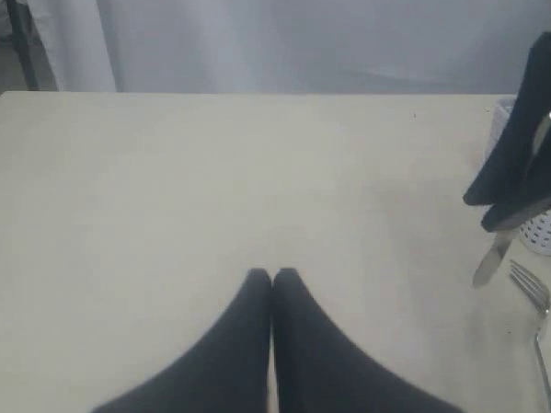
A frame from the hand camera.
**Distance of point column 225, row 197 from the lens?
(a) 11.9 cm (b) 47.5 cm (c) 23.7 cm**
(b)

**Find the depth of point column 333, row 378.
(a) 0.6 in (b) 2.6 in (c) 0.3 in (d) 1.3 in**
(b)

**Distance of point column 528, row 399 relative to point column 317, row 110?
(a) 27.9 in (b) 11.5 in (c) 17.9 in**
(c)

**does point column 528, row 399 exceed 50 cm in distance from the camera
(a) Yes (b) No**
(b)

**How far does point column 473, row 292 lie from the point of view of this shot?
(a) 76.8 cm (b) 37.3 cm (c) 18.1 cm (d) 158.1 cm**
(b)

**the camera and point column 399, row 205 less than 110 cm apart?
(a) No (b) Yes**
(b)

